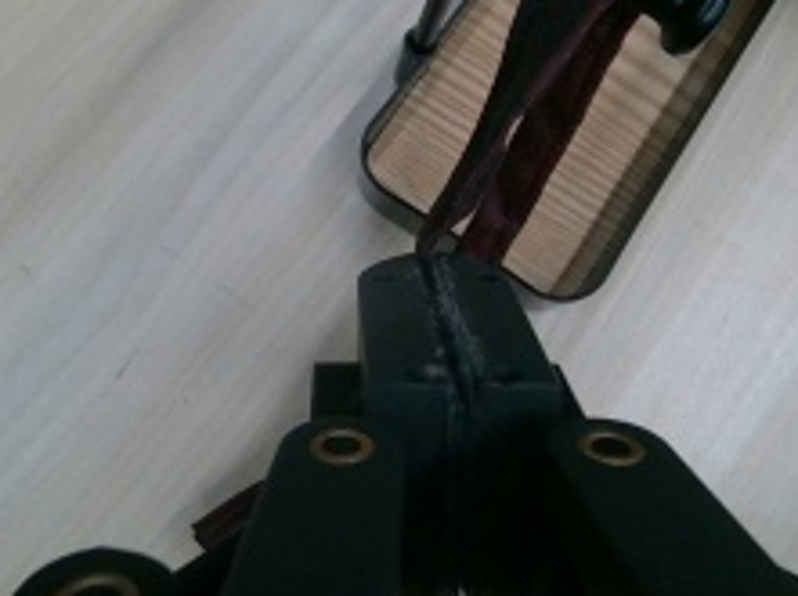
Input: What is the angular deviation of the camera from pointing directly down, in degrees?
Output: 11°
